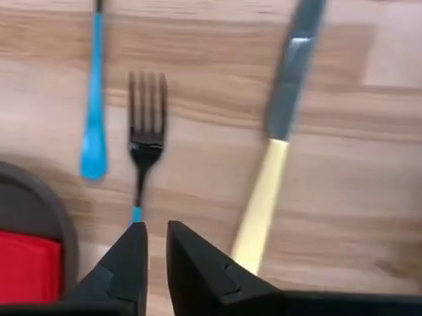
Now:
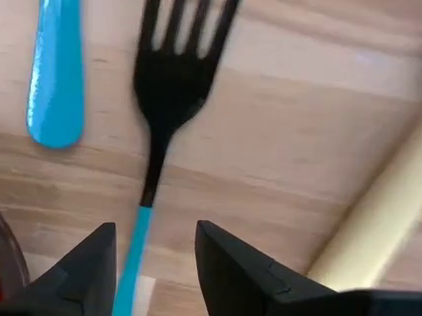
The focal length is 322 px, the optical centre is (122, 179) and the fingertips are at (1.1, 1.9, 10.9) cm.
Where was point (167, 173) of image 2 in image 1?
[147, 190]
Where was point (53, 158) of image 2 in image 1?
[92, 185]
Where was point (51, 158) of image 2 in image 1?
[91, 186]
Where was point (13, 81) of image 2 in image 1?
[73, 149]
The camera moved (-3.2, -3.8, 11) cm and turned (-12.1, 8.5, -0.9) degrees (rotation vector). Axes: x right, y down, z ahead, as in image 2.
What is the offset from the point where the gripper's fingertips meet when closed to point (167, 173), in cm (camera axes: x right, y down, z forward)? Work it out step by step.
Match in image 1: (147, 190)
Lens distortion: small
Corrected for the turn = (147, 190) rotated by (12.1, -8.5, 0.9) degrees = (99, 121)
Shift in x = 99 - 167 = -68 px
Pixels from centre = 99 - 122 = -23 px
Depth = (focal length * move right - pixels from centre * move ahead) / shift = (322 * (-3.2) - (-23) * 11) / (-68) = (-1030.4 - (-253)) / (-68) = -777.4 / (-68) = 11.4 cm
Right of the camera = (x - centre x) * depth / focal length = (167 - 122) * 11.4 / 322 = 1.6 cm
Down from the camera = (y - centre y) * depth / focal length = (173 - 179) * 11.4 / 322 = -0.2 cm
From the fingertips = (right, down, depth) - fingertips = (1.6, -0.2, 11.4) - (1.1, 1.9, 10.9) = (0.5, -2.1, 0.5) cm
Would closing now pinch that exact spot? maybe
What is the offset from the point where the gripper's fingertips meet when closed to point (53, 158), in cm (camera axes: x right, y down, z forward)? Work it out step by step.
Match in image 1: (92, 185)
Lens distortion: small
Corrected for the turn = (92, 185) rotated by (12.1, -8.5, 0.9) degrees = (42, 114)
Shift in y = 114 - 158 = -44 px
Pixels from centre = 114 - 179 = -65 px
Depth = (focal length * move down - pixels from centre * move ahead) / shift = (322 * (-3.8) - (-65) * 11) / (-44) = (-1223.6 - (-715)) / (-44) = -508.6 / (-44) = 11.6 cm
Right of the camera = (x - centre x) * depth / focal length = (53 - 122) * 11.6 / 322 = -2.5 cm
Down from the camera = (y - centre y) * depth / focal length = (158 - 179) * 11.6 / 322 = -0.8 cm
From the fingertips = (right, down, depth) - fingertips = (-2.5, -0.8, 11.6) - (1.1, 1.9, 10.9) = (-3.6, -2.7, 0.7) cm
Would closing now pinch that exact spot? no
